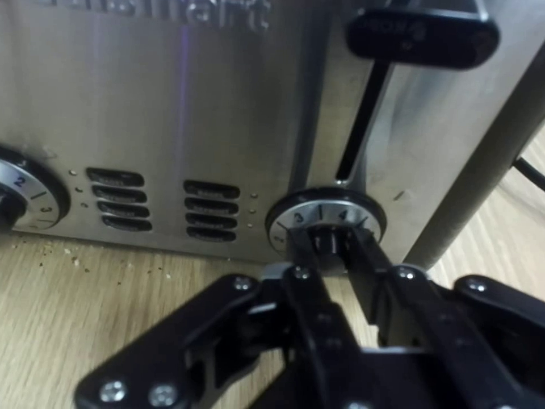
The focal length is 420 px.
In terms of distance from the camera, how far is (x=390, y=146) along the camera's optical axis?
142 mm

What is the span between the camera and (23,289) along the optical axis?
0.198 metres

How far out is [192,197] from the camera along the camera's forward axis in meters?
0.172

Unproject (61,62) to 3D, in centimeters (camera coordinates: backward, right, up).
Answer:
(-12.9, -6.6, 4.5)

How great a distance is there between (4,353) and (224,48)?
163 millimetres

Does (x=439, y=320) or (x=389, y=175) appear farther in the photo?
(x=389, y=175)

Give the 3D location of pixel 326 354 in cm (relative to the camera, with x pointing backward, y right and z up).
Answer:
(-8.5, 1.1, -3.1)

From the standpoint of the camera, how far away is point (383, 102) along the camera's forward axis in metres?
0.128

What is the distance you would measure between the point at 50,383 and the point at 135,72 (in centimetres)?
13.6

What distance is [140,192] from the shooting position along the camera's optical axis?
172mm

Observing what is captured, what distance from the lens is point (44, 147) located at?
6.23 inches

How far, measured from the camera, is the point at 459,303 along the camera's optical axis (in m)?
0.121

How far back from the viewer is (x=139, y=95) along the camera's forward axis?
0.135m

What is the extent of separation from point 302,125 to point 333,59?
0.082ft

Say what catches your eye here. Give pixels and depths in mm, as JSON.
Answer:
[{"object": "black lever", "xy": [422, 39], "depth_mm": 90}]

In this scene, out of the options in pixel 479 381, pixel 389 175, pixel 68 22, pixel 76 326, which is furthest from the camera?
pixel 76 326

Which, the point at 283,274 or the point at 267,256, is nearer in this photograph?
the point at 283,274

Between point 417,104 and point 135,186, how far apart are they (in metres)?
0.111
